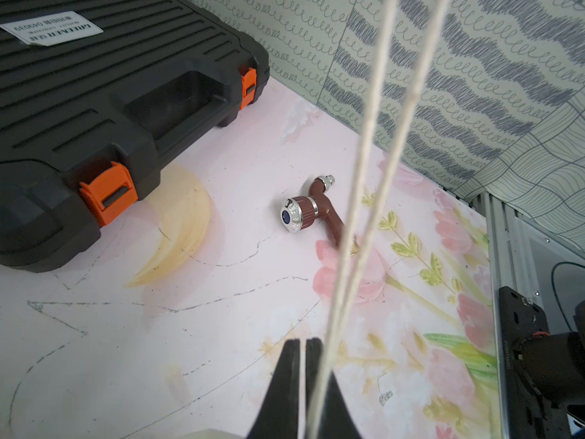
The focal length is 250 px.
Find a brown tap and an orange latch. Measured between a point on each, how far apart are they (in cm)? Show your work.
Brown tap: pixel (301, 209), depth ≈ 28.0 cm
Orange latch: pixel (108, 194), depth ≈ 20.3 cm
Offset in the image plane ≈ 15.9 cm
Depth offset = 28.0 − 20.3 = 7.7 cm
Distance = √(offset in the image plane² + depth offset²) = √(15.9² + 7.7²) = 17.7 cm
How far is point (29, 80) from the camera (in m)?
0.204
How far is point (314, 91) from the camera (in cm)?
54.0
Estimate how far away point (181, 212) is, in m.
0.272
